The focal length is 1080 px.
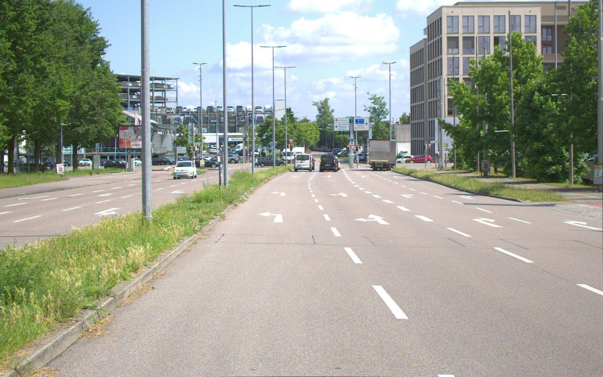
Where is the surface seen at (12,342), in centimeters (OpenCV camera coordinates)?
(-201, 110, 755)

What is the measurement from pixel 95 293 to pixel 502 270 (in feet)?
26.2

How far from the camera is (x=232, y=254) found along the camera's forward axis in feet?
58.5

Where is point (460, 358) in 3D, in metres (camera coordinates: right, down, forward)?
(1.27, 1.36, 8.47)

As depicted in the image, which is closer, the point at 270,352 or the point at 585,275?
the point at 270,352

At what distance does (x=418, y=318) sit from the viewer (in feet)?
34.9

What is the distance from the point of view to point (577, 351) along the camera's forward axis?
8.95 m

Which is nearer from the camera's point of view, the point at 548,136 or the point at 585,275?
the point at 585,275

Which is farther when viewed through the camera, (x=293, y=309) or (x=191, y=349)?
(x=293, y=309)

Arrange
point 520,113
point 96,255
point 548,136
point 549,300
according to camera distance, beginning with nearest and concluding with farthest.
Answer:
point 549,300
point 96,255
point 548,136
point 520,113

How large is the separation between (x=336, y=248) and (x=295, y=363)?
11.4 meters

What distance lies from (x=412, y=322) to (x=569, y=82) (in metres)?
44.0

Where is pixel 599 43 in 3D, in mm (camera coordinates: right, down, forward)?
(14453, -6786, 51932)

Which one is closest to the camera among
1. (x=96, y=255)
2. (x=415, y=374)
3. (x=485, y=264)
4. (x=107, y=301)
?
(x=415, y=374)

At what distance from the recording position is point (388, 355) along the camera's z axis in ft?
27.8

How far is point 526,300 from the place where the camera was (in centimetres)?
1246

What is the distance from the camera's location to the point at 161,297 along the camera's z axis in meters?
11.8

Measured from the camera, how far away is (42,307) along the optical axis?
8622 millimetres

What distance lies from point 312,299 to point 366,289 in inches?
47.1

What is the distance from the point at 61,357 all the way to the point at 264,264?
8.16 metres

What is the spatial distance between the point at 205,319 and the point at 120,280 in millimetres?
2068

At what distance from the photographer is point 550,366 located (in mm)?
8154

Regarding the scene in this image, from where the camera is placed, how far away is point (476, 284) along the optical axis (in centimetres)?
1405
